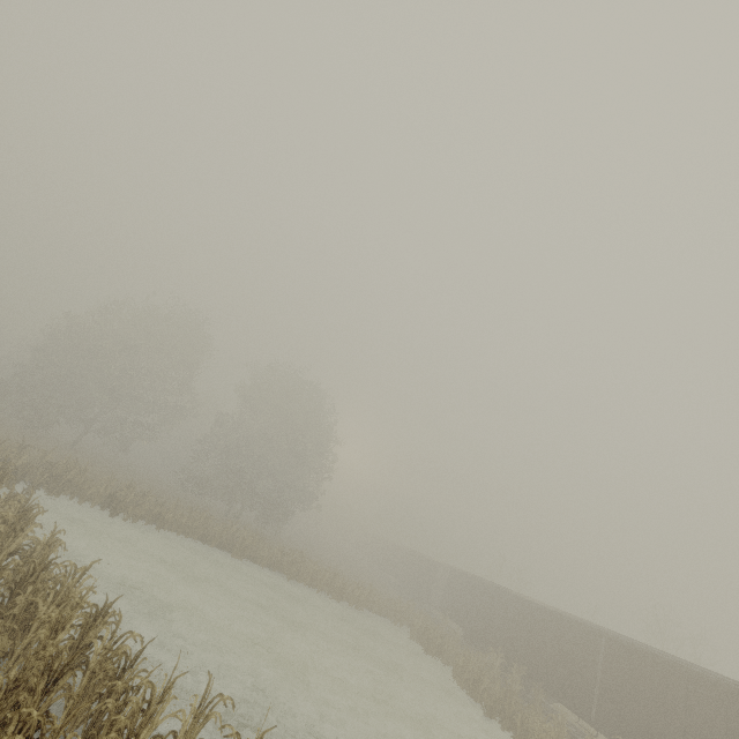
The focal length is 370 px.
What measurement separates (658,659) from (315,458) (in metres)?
31.5

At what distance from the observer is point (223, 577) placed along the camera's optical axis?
21.3 metres

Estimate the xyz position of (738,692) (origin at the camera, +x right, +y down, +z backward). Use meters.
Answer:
(12.03, 10.52, -12.05)

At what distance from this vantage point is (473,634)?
2642 centimetres

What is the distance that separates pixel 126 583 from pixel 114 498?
8943 mm

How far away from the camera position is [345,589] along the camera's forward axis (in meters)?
28.6

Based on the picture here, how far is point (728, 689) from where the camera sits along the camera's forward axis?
12328 millimetres

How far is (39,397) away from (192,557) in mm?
22752

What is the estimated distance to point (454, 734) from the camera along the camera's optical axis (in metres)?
14.7

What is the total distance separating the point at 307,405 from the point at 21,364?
27167 millimetres

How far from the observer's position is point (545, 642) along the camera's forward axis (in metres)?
20.2

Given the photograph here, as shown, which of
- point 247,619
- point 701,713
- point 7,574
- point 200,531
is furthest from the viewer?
point 200,531

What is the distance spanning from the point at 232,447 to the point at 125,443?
11.1m

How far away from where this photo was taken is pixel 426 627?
81.6ft

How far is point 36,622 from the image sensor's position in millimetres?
7340

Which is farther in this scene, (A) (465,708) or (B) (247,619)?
(A) (465,708)

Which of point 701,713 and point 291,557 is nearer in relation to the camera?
point 701,713

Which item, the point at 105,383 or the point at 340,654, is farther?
the point at 105,383

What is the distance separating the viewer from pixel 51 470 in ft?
66.3

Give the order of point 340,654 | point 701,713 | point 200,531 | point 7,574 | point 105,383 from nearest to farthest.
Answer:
point 7,574 < point 701,713 < point 340,654 < point 200,531 < point 105,383
